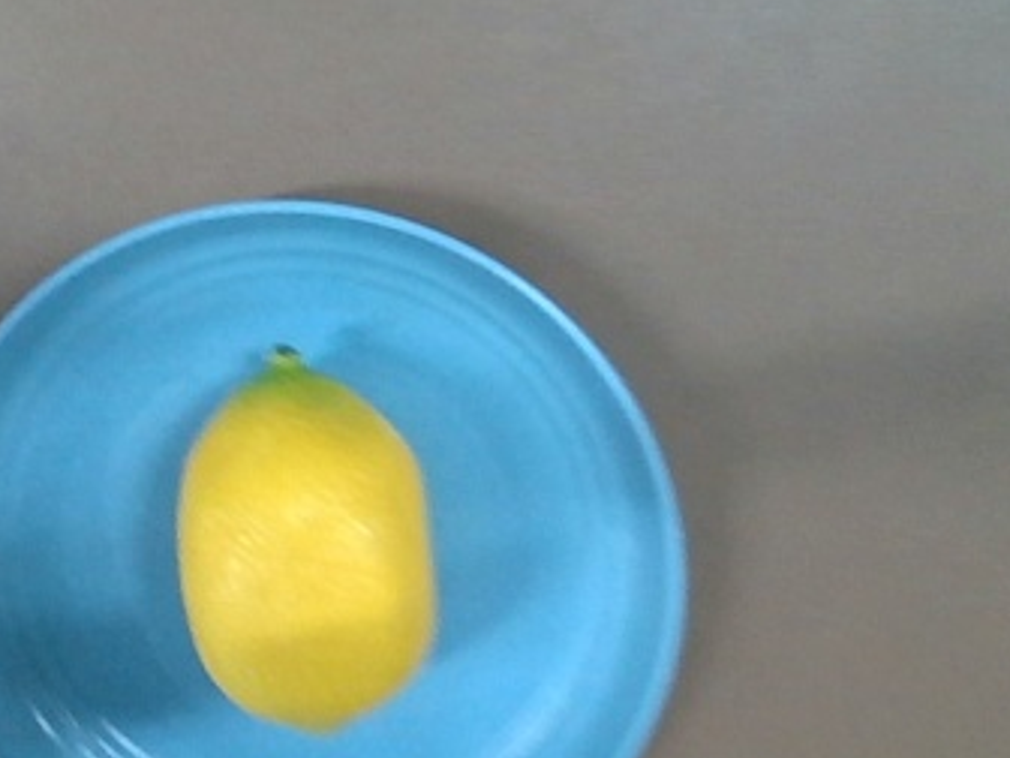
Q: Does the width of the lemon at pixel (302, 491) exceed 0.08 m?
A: No
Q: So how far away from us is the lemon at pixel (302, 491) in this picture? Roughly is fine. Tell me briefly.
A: Around 0.26 m.
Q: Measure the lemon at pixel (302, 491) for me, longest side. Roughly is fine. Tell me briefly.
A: Roughly 0.09 m.
